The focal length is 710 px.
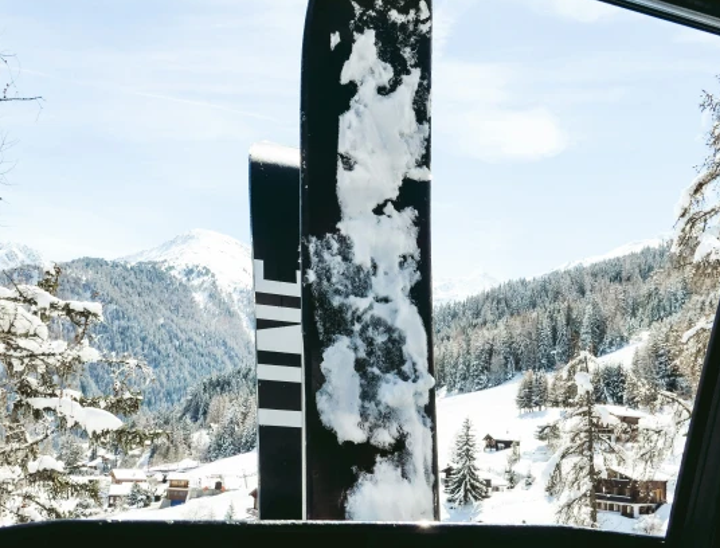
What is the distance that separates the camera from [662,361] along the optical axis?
36.1 feet

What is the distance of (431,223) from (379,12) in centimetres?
58

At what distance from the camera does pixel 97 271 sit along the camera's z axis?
1008 centimetres

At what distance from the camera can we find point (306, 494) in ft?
5.14

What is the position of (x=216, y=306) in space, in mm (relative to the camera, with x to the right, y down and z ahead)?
(-2177, 503, 10775)

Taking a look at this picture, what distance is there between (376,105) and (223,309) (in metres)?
9.21

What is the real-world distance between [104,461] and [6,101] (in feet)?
12.3

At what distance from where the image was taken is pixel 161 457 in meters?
9.24

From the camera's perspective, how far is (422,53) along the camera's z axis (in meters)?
1.90

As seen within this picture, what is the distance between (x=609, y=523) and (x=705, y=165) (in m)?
5.13

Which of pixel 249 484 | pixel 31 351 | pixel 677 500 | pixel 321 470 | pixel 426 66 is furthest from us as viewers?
pixel 249 484

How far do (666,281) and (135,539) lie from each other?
914 centimetres

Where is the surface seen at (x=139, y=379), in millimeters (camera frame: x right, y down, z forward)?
(-2454, 1172, 7832)

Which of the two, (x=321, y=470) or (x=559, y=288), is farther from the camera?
(x=559, y=288)

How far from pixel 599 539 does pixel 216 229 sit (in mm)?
11719

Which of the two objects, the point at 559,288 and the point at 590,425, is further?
the point at 559,288

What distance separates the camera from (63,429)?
22.6ft

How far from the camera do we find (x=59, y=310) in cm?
705

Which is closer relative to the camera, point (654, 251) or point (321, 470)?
point (321, 470)

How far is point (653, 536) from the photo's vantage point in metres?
0.90

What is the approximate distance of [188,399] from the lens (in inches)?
419

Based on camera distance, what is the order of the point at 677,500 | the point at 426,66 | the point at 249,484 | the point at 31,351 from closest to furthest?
the point at 677,500
the point at 426,66
the point at 31,351
the point at 249,484

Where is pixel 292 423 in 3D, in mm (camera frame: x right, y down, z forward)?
(-220, 486, 2281)
